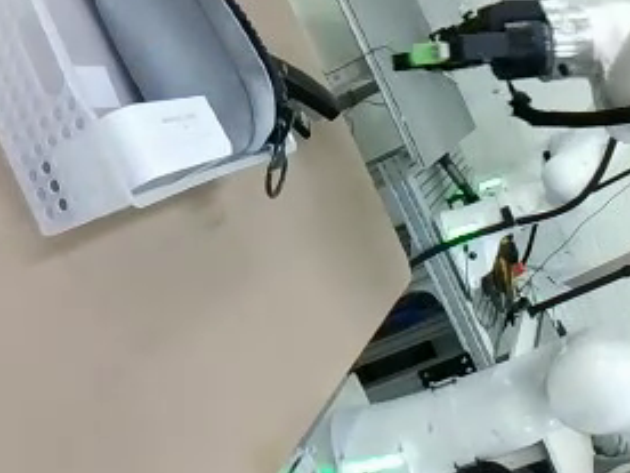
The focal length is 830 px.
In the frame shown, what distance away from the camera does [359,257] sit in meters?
0.976

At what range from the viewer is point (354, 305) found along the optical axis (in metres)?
0.897

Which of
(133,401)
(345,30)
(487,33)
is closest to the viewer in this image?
(133,401)

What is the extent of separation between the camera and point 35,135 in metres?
0.465

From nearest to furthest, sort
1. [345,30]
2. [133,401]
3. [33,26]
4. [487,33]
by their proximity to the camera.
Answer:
[33,26] → [133,401] → [487,33] → [345,30]

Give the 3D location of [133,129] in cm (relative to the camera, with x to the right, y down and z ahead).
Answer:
(-10.8, -6.4, 48.3)

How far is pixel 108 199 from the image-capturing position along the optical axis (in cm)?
46.0

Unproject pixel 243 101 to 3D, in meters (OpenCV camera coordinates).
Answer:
(-0.055, -0.104, 0.629)

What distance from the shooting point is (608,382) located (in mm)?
845

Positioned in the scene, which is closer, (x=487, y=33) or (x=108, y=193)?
(x=108, y=193)

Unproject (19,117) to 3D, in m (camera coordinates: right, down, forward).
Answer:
(-0.174, -0.071, 0.465)

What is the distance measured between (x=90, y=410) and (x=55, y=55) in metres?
0.201

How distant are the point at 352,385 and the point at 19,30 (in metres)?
0.794

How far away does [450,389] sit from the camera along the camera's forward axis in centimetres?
99.0

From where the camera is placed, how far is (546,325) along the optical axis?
102.78 inches

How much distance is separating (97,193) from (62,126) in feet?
0.141

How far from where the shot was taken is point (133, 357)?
1.696 ft

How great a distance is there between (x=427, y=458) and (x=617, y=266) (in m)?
1.522

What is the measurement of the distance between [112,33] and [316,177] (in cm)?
36.0

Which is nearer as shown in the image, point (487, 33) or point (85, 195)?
point (85, 195)

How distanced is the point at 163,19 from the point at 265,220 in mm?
229

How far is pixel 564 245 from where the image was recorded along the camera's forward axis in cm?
331.7

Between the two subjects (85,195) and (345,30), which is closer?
(85,195)
